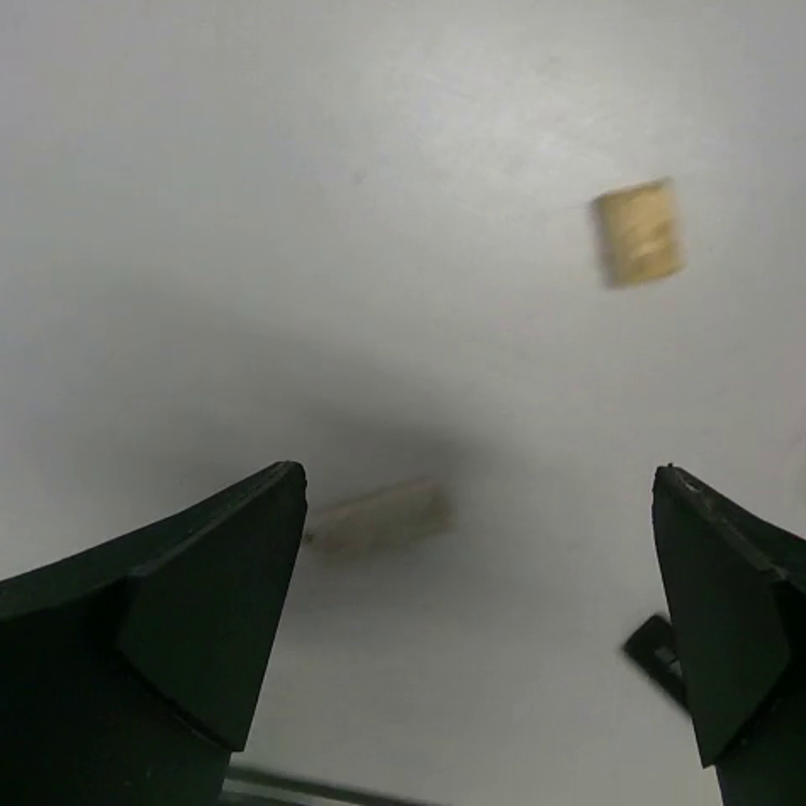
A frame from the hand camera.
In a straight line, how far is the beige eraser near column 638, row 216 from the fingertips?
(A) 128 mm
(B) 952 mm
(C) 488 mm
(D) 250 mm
(A) 128 mm

